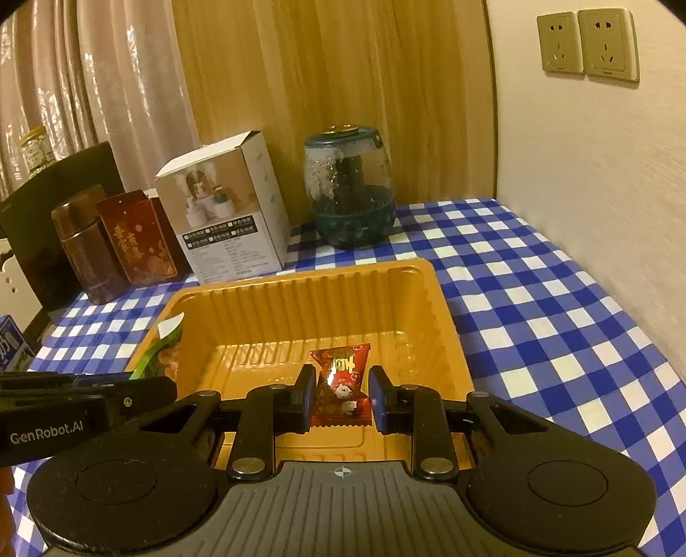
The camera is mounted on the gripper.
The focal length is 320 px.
(1) Give me the depth of point (581, 365).
(1) 5 inches
(2) 15 inches
(3) 9 inches
Solution: (3)
(2) Along the camera's optical axis, how much farther is point (261, 89) than point (520, 378)?
(1) 7 inches
(2) 3 inches
Solution: (1)
(3) How far is point (170, 75) from where the picture was taken?
(1) 178 inches
(2) 38 inches
(3) 83 inches
(4) 18 inches
Solution: (2)
